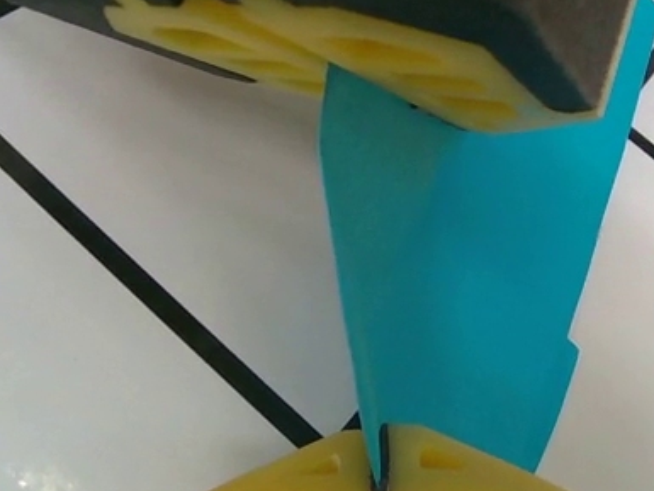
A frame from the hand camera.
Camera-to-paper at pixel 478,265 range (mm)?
117 mm.

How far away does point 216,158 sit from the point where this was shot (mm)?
123 mm.

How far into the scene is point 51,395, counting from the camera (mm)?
100 mm.

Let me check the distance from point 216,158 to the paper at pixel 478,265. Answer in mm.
51 mm.

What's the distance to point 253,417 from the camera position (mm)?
105 mm.

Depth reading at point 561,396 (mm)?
116 mm.

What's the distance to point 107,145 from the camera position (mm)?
119 mm.

